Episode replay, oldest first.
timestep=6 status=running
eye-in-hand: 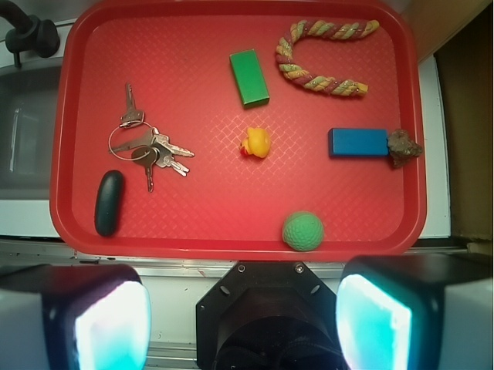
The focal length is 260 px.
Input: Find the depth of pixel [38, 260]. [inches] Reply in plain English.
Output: 11.5 inches from the camera.
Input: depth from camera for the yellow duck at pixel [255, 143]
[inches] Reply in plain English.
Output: Depth: 10.5 inches.
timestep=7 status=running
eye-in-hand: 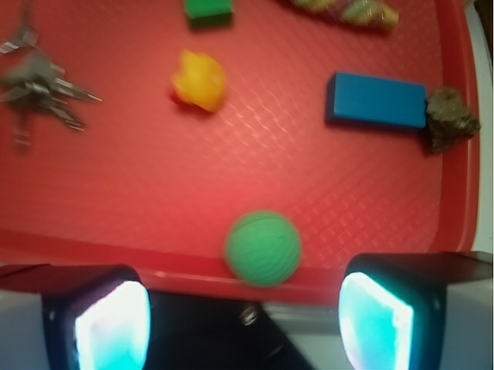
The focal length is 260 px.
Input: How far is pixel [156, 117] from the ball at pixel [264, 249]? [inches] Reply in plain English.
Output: The distance is about 4.3 inches.
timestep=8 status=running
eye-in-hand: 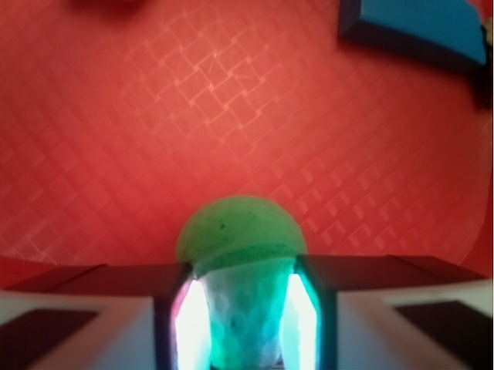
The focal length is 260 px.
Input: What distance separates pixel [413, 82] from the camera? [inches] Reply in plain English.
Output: Roughly 4.3 inches.
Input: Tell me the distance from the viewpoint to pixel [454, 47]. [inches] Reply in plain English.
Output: Approximately 3.6 inches.
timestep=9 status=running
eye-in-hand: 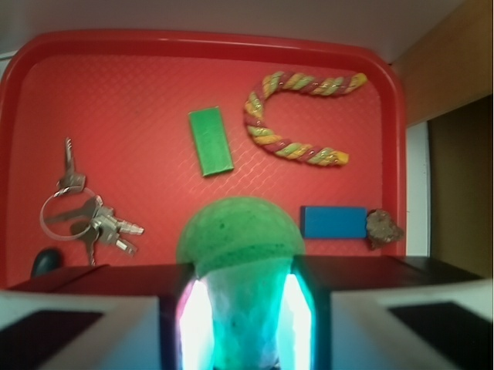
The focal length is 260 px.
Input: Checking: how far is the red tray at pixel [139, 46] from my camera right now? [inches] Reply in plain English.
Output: That's 9.8 inches.
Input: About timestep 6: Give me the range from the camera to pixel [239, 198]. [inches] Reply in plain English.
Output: I'd say 11.5 inches.
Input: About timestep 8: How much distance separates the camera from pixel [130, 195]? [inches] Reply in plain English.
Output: 3.8 inches, roughly.
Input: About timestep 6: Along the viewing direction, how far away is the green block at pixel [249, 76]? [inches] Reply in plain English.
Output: Looks like 11.3 inches.
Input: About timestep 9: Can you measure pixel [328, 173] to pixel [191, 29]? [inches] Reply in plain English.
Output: Somewhere around 8.0 inches.
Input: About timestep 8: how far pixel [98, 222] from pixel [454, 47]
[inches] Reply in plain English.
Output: About 6.2 inches.
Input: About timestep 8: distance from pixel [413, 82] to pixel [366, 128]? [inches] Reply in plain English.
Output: Somewhere around 1.3 inches.
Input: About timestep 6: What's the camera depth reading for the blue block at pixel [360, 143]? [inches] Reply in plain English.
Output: It's 10.9 inches away.
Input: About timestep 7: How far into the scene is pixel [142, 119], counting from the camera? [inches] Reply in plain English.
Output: It's roughly 6.5 inches from the lens.
